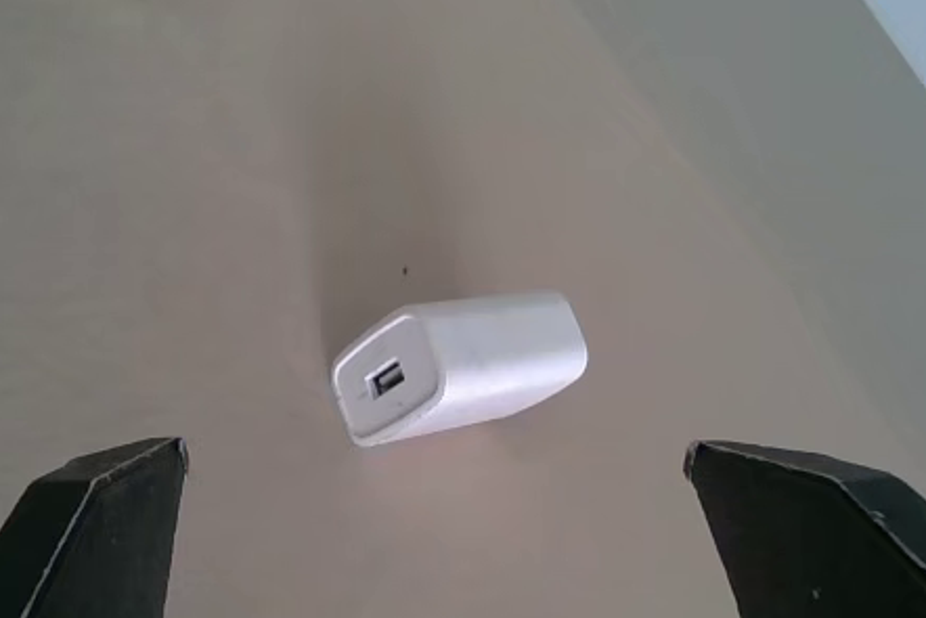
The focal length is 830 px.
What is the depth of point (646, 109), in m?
0.360
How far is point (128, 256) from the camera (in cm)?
18.9
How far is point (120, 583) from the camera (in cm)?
8.0
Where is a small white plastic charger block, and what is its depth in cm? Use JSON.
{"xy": [461, 371], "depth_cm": 17.3}
